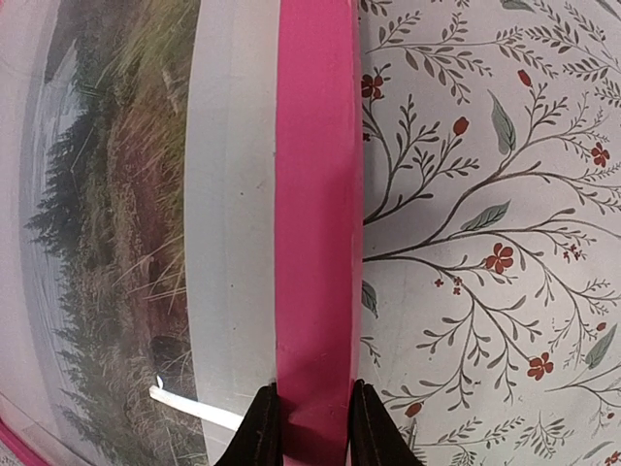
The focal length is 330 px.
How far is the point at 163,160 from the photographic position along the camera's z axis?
0.146 m

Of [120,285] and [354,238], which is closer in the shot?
[354,238]

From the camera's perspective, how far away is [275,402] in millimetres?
81

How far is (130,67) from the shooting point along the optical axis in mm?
145

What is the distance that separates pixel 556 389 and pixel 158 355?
236 millimetres

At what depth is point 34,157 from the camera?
0.162 m

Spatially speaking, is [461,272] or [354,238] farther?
[461,272]

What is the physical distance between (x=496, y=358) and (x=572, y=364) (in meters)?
0.060

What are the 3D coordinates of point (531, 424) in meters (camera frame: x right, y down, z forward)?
(0.139, 0.123, 0.153)

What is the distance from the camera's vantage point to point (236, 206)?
0.143 metres

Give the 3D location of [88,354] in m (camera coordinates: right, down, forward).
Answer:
(-0.142, 0.079, 0.167)

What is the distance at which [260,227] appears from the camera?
14.3cm

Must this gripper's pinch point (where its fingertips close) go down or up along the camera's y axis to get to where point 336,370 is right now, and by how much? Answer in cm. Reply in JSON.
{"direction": "up", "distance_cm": 1.8}

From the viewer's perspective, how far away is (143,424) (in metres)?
0.165

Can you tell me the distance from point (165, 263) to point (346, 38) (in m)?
0.129

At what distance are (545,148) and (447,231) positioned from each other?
0.072 meters

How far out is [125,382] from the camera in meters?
0.164

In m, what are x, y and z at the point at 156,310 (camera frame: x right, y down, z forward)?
(-0.080, 0.040, 0.154)

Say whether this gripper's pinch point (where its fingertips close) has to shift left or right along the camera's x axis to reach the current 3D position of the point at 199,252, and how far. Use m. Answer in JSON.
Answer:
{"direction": "left", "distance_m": 0.054}

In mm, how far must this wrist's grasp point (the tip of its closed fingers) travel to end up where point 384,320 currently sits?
73

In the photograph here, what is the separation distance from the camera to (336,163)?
74 mm

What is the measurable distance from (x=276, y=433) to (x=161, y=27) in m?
0.188

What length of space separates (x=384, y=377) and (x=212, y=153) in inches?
5.51

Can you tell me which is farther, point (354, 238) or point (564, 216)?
point (564, 216)

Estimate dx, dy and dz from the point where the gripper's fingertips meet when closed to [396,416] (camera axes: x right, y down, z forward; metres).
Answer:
(0.046, 0.051, 0.068)
